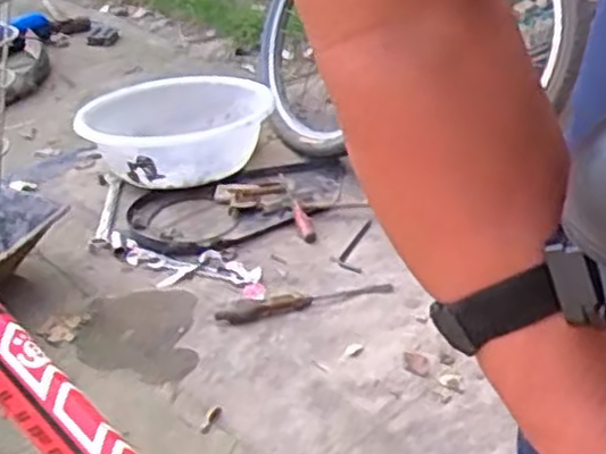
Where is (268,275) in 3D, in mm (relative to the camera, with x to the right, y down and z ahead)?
(-48, 66, 1164)

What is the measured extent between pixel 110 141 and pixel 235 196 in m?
0.216

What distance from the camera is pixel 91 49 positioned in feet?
6.079

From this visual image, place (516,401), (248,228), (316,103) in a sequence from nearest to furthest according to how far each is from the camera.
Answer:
(516,401) → (248,228) → (316,103)

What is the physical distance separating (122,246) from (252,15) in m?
1.013

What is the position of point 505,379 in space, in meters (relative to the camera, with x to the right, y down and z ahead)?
(0.081, 0.061, 0.341)

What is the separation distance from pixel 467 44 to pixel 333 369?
0.744 metres

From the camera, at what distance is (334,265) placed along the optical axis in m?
1.186

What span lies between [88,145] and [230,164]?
277 millimetres

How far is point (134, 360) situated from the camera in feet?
3.349

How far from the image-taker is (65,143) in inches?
56.54

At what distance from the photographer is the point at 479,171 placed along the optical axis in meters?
0.324

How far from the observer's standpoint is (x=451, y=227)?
1.073 feet

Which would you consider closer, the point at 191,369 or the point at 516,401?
the point at 516,401

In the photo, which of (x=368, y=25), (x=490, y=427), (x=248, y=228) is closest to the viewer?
(x=368, y=25)

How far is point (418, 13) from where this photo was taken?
1.007ft

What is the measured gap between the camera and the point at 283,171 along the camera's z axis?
136.3cm

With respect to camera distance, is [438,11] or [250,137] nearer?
[438,11]

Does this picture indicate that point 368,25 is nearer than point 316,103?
Yes

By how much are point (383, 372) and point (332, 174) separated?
46.8cm

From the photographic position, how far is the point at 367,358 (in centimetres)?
103.8

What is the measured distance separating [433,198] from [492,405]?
656 millimetres

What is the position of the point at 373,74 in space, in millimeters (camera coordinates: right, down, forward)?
(26, -58, 312)
